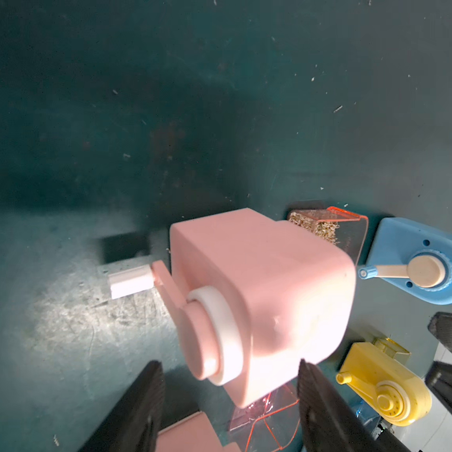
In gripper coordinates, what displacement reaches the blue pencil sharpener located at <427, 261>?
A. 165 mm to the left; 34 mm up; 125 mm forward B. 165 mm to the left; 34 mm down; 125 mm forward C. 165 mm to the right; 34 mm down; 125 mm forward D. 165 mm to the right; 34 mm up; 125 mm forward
C

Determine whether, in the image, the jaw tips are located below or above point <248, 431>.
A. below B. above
B

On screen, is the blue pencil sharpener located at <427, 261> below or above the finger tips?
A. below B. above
B

